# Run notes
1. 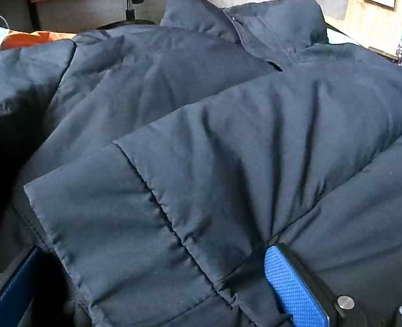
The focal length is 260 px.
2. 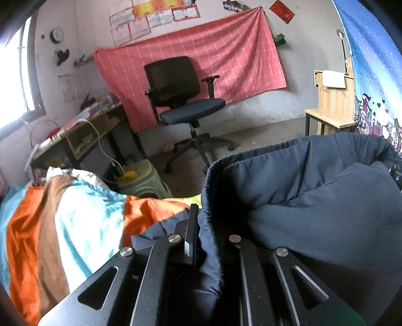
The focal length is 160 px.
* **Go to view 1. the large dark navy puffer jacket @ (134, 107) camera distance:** 14.4 centimetres.
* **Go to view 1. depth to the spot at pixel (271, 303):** 9.1 centimetres.
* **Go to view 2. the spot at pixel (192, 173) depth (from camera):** 129.5 centimetres.
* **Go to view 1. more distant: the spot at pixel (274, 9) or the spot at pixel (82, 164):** The spot at pixel (274, 9).
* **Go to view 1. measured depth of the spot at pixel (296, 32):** 27.9 centimetres.
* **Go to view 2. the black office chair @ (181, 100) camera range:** 136.2 centimetres.
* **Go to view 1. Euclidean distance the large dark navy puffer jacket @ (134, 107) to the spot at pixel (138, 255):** 8.7 centimetres.
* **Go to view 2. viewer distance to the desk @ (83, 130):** 64.3 centimetres.
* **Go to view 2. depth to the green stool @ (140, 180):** 77.7 centimetres.
